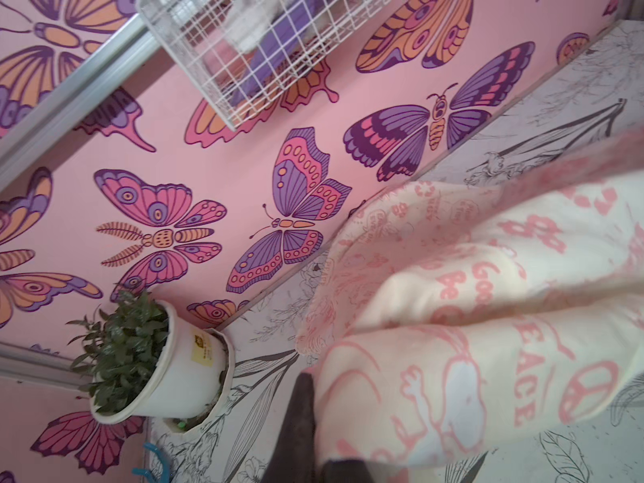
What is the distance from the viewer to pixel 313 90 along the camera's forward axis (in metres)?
0.387

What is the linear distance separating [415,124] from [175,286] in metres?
0.513

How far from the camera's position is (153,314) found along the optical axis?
0.402 m

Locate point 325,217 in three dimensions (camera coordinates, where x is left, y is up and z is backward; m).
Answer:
(-0.005, 0.044, -0.520)

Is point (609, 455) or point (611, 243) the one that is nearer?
point (611, 243)

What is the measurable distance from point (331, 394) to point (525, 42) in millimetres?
640

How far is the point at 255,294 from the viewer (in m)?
0.567

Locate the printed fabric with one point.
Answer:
(488,301)

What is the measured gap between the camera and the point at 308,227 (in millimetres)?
519

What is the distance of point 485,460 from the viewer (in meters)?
0.288

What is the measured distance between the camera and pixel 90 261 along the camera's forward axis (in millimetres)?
412

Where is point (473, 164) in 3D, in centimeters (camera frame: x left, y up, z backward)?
(-26.7, 12.8, -48.0)

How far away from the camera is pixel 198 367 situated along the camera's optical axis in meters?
0.443

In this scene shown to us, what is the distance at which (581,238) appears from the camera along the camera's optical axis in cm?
13.2

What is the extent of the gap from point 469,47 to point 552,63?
219mm

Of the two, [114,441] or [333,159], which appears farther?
[114,441]

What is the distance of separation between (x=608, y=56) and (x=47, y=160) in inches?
33.82

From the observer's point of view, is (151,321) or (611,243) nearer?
(611,243)
